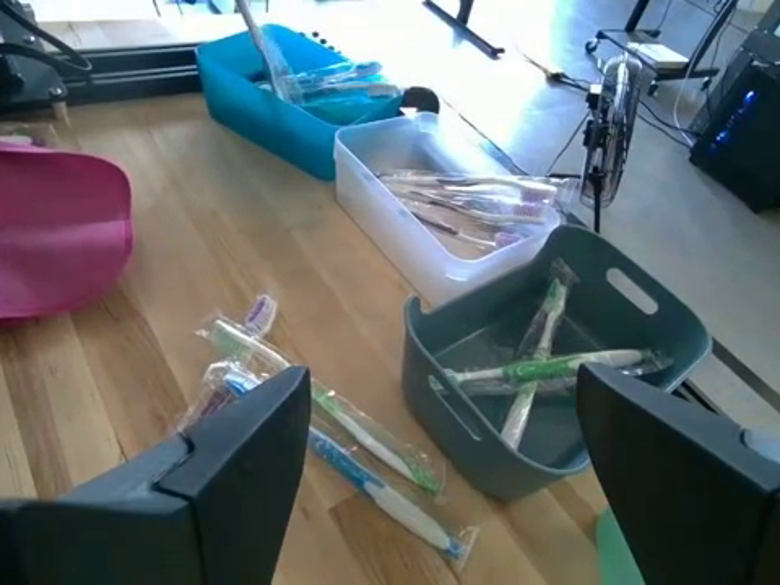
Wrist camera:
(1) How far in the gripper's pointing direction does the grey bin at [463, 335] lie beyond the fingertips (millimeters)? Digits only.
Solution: 277
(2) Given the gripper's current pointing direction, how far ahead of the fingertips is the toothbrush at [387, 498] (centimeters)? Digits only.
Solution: 15.5
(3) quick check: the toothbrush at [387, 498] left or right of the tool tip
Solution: left
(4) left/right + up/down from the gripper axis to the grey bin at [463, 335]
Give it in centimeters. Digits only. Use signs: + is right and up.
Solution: 3.6, -12.1
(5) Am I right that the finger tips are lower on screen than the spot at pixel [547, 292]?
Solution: yes
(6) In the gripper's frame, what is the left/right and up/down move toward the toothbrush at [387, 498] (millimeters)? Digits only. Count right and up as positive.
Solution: -21, -170
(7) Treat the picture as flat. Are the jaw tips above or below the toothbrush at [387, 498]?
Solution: above
